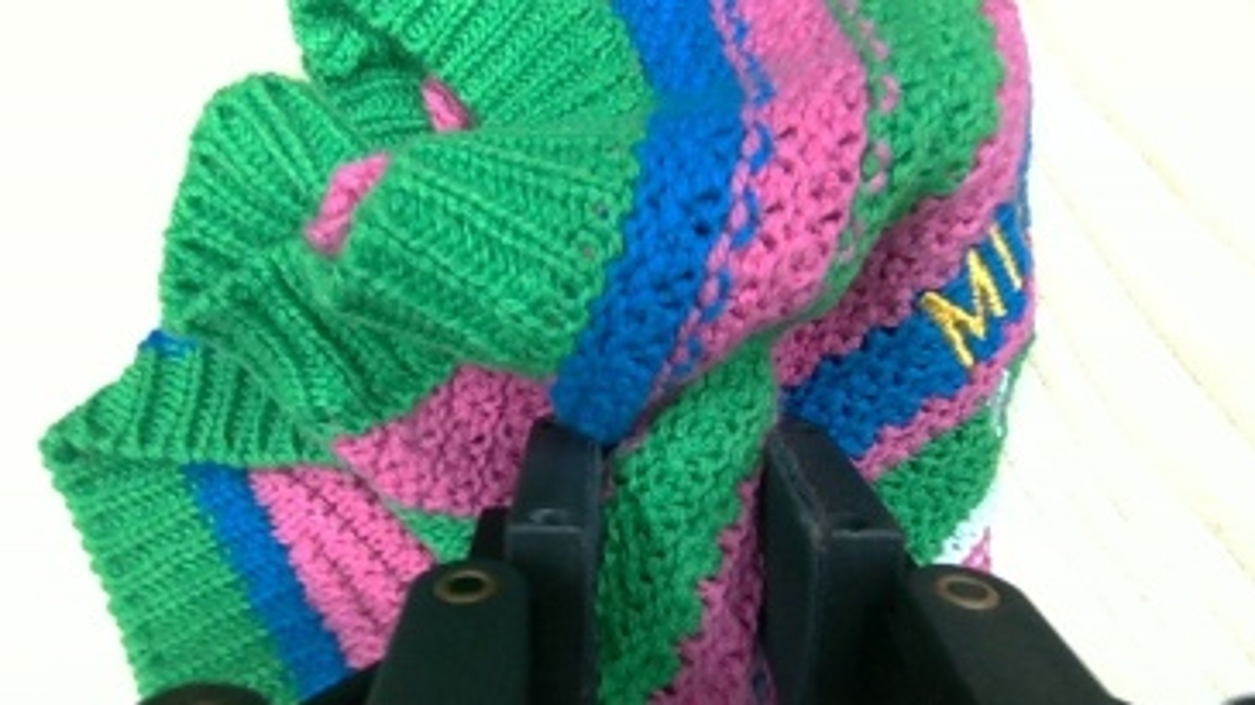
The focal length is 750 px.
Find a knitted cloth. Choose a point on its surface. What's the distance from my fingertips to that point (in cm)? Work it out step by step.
Where the fingertips would meet: at (655, 469), depth: about 11.2 cm
Knitted cloth: at (641, 218), depth: about 7.6 cm
Ahead = object depth - fingertip depth = 7.6 - 11.2 = -3.6 cm
Right of the fingertips: about -0.4 cm
Down from the fingertips: about -2.8 cm
Distance = sqrt(ahead^2 + right^2 + down^2) = sqrt((-3.6)^2 + (-0.4)^2 + (-2.8)^2) = 4.6 cm
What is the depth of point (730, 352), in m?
0.09
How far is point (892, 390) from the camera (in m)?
0.09
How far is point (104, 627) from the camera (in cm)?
10.3
